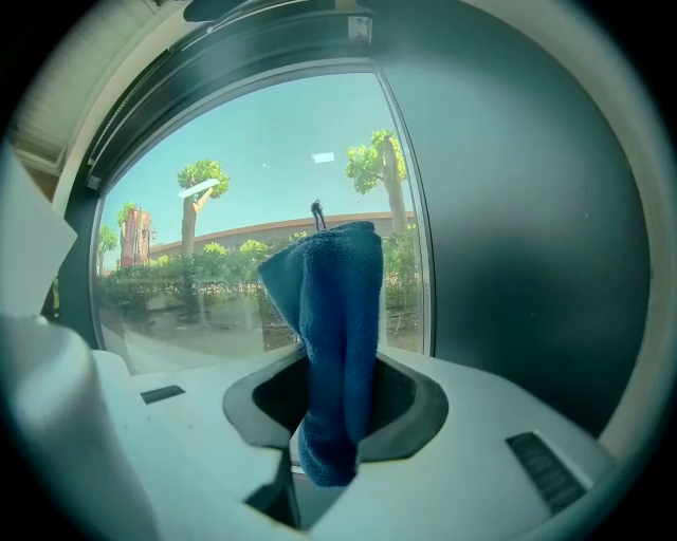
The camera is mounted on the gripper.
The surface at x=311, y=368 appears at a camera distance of 7.8 centimetres.
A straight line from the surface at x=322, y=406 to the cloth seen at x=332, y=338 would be 4.3 centimetres long.
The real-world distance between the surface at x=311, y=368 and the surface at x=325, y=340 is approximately 2.0 centimetres.
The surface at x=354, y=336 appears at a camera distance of 7.5 centimetres.
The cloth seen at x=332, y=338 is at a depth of 7.7 centimetres.
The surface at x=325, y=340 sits 7.7 centimetres from the camera.
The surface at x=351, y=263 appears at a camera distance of 8.1 centimetres.
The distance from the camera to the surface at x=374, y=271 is 8.0 centimetres.
